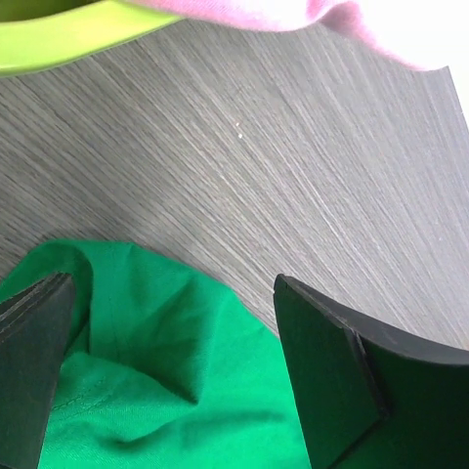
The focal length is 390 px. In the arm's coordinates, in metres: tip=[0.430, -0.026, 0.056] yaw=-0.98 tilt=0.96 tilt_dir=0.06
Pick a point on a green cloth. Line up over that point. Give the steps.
Green cloth: pixel (175, 381)
Spot straight below the gripper: (128, 270)
Gap right in the image ≈ 0.020 m
Gap up in the image ≈ -0.057 m
Image right, in the arm's axes = (cos(yaw), sin(yaw)) = (cos(-0.98), sin(-0.98)) = (0.557, -0.830)
Image up, in the arm's axes = (-sin(yaw), cos(yaw)) = (0.830, 0.557)
Move = gap right · image right + gap up · image up = 0.020 · (0.557, -0.830) + (-0.057) · (0.830, 0.557) = (-0.036, -0.048) m
New position = tip + move = (0.430, -0.026) + (-0.036, -0.048) = (0.394, -0.074) m
Length of the move = √((-0.036)² + (-0.048)²) = 0.060 m
Already lined up (within 0.02 m)? 0.060 ≥ 0.02, so no
